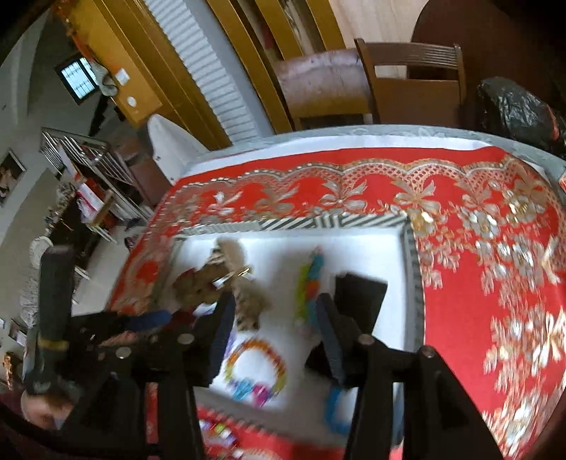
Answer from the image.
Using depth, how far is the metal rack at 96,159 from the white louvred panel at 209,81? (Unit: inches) ~57 in
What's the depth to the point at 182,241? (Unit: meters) 0.34 m or so.
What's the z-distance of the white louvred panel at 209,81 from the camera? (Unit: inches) Depth: 31 in.
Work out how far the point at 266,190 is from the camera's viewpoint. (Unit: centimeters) Looks like 36 cm.
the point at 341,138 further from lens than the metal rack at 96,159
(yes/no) no
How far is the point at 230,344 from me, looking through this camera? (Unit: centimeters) Approximately 23 cm.
